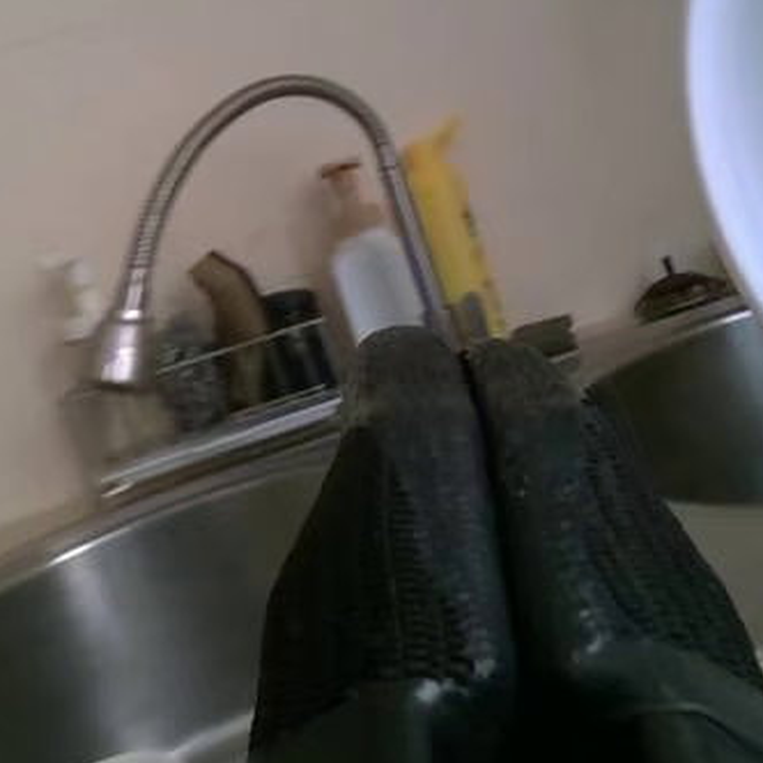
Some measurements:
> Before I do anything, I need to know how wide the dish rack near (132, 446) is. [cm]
7.7 centimetres
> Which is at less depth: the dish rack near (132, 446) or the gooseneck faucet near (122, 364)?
the gooseneck faucet
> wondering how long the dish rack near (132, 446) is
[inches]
7.4 inches
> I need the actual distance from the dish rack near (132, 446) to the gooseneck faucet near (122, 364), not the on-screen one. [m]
0.216 metres
